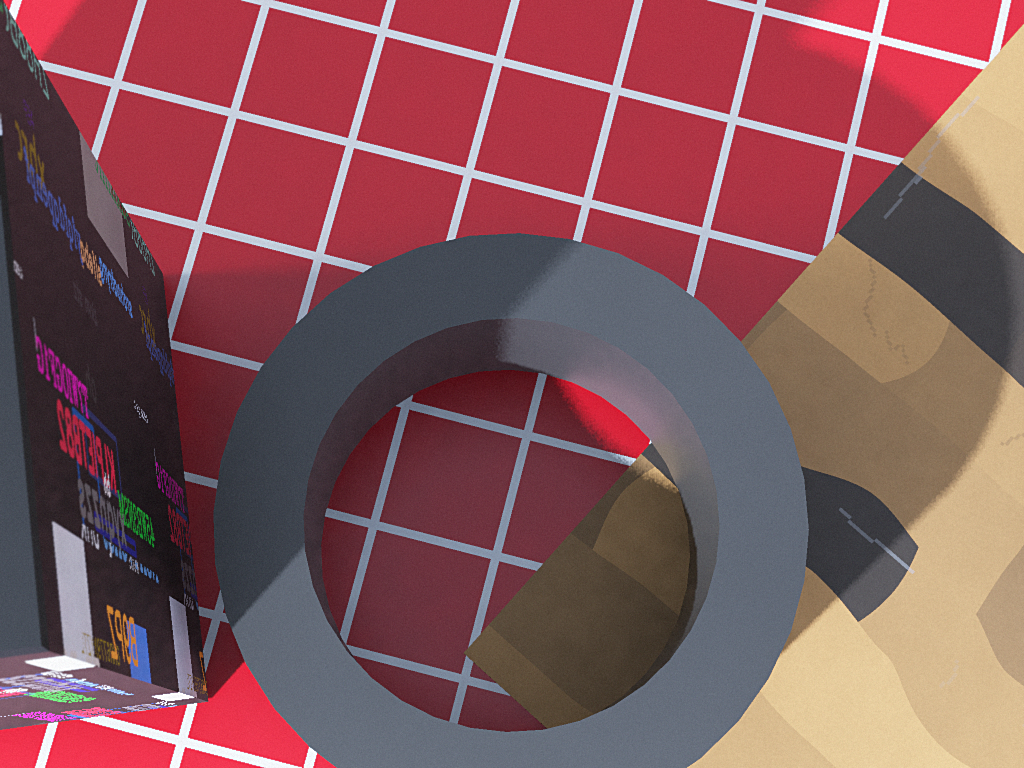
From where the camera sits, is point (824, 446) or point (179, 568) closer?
point (179, 568)

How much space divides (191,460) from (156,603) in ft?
0.234

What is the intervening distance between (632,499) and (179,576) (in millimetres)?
95

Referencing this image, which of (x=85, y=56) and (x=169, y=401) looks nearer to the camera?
(x=169, y=401)

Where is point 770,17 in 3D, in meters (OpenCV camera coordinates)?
(0.056, -0.080, 0.439)

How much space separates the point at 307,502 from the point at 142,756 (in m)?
0.073

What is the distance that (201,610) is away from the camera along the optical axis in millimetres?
411

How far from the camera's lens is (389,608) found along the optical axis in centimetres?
41.2

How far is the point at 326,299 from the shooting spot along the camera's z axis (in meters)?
0.374

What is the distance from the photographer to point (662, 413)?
39.1 cm

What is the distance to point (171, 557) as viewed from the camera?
1.239 ft

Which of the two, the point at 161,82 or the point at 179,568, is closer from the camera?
the point at 179,568

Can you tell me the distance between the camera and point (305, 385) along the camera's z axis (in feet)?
1.217

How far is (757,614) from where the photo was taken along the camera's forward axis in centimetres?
36.5

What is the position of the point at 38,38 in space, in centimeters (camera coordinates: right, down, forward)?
(-10.2, -7.4, 43.4)

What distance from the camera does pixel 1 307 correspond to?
0.256 m

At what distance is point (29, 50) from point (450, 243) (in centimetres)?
10.6

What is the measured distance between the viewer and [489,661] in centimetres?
41.0

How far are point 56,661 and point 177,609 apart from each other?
0.113 m

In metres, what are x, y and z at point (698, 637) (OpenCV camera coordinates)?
(0.034, 0.046, 0.364)

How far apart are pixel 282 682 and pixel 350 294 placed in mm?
72
